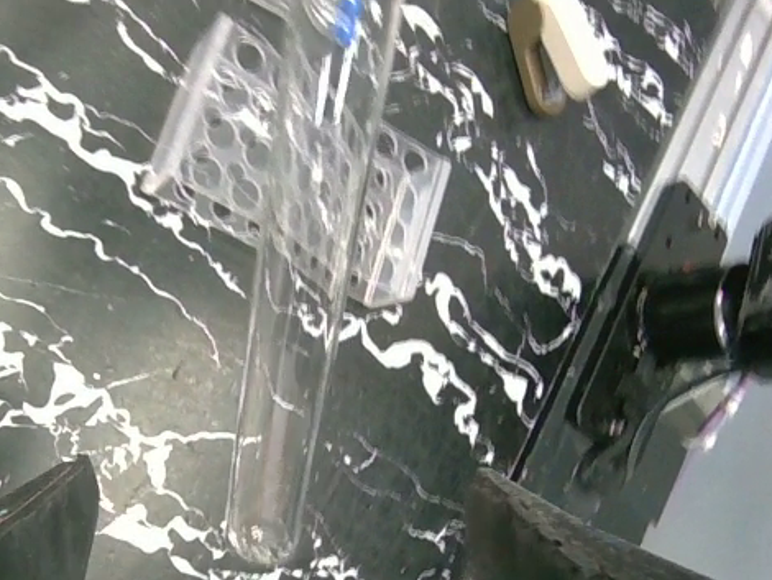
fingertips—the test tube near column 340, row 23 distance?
~29.6 centimeters

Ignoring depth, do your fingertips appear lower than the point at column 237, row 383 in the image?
yes

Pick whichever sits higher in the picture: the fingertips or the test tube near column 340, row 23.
the test tube near column 340, row 23

